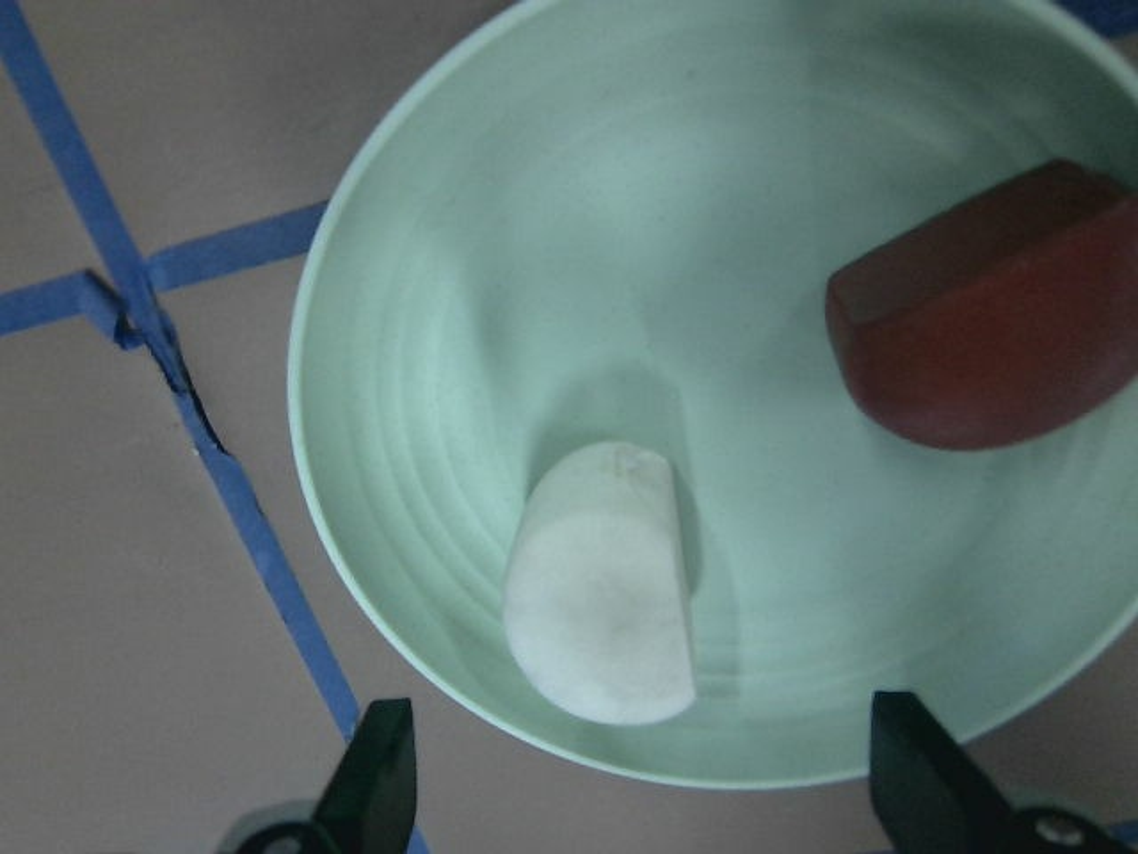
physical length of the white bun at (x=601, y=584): 0.06 metres
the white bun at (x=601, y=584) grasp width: 0.04 metres
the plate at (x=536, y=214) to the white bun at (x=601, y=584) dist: 0.08 metres
